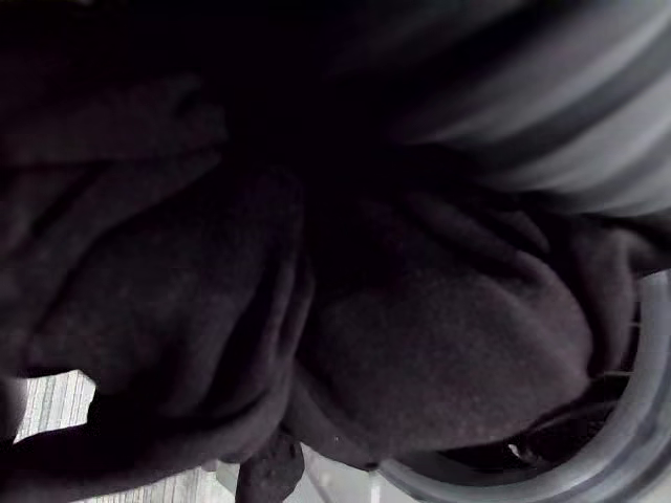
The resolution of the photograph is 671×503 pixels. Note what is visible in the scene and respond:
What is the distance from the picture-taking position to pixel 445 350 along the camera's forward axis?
0.198 ft

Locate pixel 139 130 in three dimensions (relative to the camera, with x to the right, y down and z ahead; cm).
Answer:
(-3.8, -2.5, 6.0)

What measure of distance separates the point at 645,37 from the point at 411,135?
36 millimetres

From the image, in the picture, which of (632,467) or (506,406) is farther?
(632,467)

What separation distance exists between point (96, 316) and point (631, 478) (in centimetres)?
29.5

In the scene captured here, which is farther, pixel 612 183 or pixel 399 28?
pixel 612 183

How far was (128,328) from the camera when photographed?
0.200 feet

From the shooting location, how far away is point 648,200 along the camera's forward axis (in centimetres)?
7.6

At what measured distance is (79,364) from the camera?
0.07 m

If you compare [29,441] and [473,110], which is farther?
[29,441]

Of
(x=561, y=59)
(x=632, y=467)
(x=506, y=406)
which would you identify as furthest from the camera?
(x=632, y=467)

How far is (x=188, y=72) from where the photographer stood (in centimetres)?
6.1

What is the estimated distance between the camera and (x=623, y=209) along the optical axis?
0.08m

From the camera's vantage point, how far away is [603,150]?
0.06m

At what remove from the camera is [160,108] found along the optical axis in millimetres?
61

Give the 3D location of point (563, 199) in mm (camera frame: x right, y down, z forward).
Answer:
(51, -14, 74)

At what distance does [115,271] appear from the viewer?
0.06 m

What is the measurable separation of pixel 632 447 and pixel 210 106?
29.1 cm

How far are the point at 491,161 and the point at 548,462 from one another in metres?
0.28

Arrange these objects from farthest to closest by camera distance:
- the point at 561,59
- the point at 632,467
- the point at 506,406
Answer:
the point at 632,467 → the point at 506,406 → the point at 561,59

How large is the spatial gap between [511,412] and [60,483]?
3.88 inches

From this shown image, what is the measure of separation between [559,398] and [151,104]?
101 mm

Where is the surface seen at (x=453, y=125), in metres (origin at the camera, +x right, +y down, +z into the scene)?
(0.021, -0.026, 0.060)
